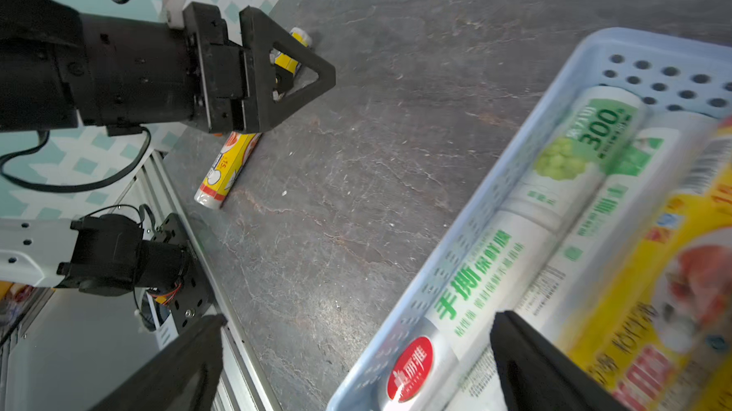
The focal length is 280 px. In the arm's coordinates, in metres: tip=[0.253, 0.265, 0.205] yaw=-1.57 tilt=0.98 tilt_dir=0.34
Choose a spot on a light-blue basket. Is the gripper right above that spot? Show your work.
Light-blue basket: pixel (659, 76)
Going straight down, the gripper lands at: (440, 326)
Gap right in the picture ≈ 0.173 m
Gap up in the picture ≈ 0.150 m
Picture right, in the arm's axes = (cos(yaw), sin(yaw)) = (cos(-1.57), sin(-1.57)) = (0.001, -1.000)
Picture up, in the arm's axes = (-sin(yaw), cos(yaw)) = (1.000, 0.001)
Move = gap right * picture right + gap up * picture up = 0.173 * (0.001, -1.000) + 0.150 * (1.000, 0.001) = (0.150, -0.173) m
Target = tip + move = (0.253, 0.265) + (0.150, -0.173) = (0.403, 0.092) m
Distance to move = sqrt(0.150^2 + (-0.173)^2) = 0.229 m
Lined up (within 0.02 m)? 0.229 >= 0.02, so no
